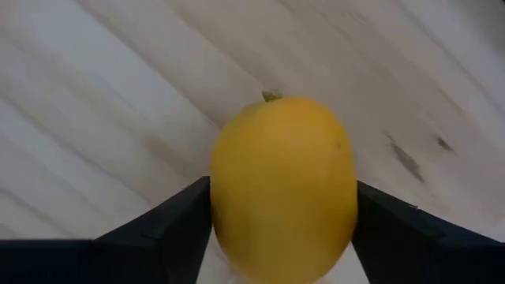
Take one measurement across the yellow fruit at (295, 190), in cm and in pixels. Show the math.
Actual size ≈ 4.9 cm
Opposite edges: (211, 190), (356, 190)
Apparent size = 356 − 211 = 145 px
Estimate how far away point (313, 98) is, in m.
0.122
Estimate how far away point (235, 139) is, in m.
0.085
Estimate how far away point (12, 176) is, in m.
0.123
